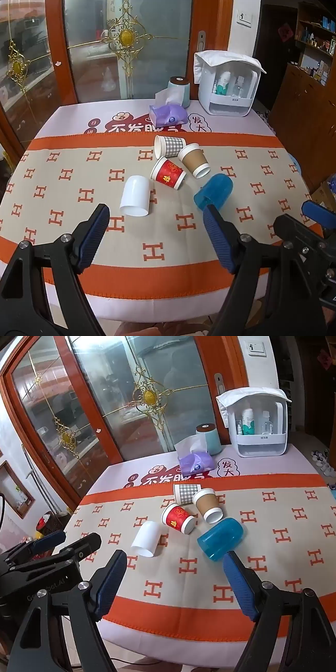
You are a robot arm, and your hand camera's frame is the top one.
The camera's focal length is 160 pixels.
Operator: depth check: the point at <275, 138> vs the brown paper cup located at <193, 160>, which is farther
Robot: The point at <275, 138>
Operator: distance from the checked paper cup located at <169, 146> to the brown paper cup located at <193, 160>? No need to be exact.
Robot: 87 millimeters
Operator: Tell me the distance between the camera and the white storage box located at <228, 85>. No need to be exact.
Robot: 645 millimeters
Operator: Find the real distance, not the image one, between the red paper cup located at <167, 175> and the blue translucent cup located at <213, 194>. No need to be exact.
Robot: 131 millimeters
